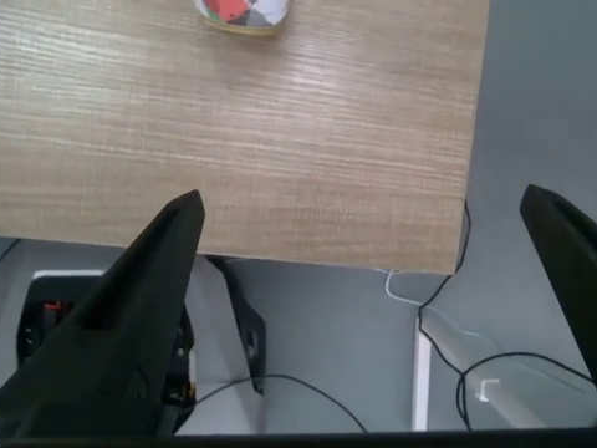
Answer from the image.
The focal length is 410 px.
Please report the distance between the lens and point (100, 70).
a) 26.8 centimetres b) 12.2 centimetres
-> a) 26.8 centimetres
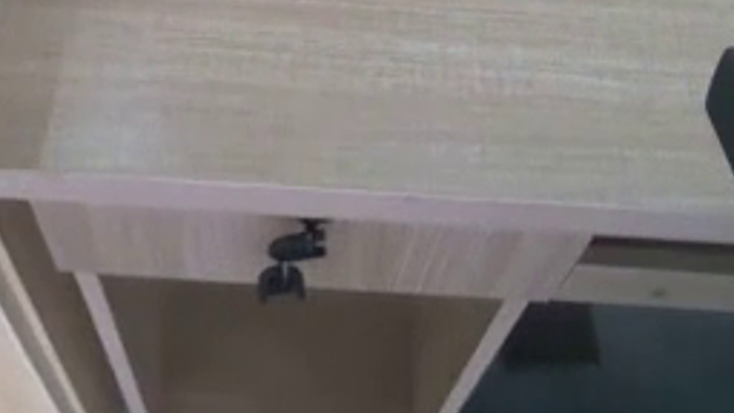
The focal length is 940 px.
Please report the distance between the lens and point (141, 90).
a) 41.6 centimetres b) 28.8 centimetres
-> a) 41.6 centimetres
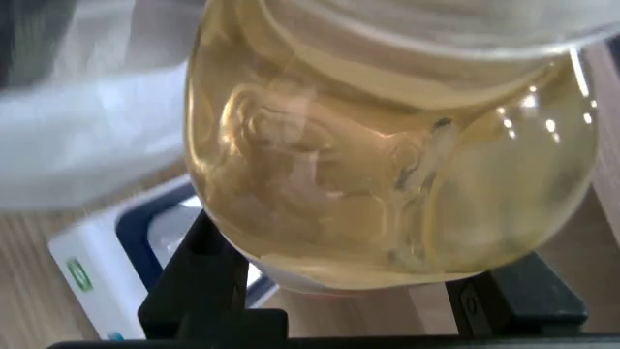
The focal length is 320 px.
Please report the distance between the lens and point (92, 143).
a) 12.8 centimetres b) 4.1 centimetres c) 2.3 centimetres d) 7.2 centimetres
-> a) 12.8 centimetres
